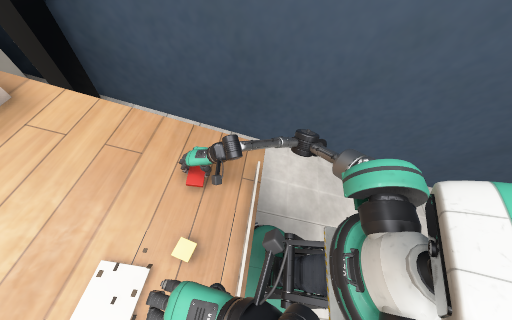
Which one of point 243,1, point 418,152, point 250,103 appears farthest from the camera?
point 418,152

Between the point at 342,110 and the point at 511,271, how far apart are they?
1.48 metres

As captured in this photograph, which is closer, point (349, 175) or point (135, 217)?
point (349, 175)

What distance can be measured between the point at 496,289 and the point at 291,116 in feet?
5.05

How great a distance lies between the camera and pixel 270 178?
1.76m

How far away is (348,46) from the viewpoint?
1.11m

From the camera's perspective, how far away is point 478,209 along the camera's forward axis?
9.37 inches

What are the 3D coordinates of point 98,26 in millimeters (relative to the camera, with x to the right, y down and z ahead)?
(-1056, -895, 1216)

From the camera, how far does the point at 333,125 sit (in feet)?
5.43

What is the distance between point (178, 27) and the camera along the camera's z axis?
1152 millimetres

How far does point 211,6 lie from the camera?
1036 mm

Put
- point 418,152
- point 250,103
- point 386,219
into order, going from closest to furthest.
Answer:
point 386,219
point 250,103
point 418,152

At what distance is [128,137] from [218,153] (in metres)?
0.42

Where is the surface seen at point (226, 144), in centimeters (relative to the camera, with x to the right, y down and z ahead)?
(-8.4, -4.4, 51.6)

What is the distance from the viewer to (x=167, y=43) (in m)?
1.25

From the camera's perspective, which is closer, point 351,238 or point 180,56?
point 351,238

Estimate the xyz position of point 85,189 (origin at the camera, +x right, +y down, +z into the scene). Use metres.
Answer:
(-0.545, 0.094, 0.580)

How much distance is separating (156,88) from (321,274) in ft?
5.85

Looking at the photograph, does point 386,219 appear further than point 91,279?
No

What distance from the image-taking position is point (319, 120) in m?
1.63

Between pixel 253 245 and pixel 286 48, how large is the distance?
1288mm

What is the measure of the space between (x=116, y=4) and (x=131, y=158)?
3.594 feet

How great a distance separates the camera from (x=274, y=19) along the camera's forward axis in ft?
3.43
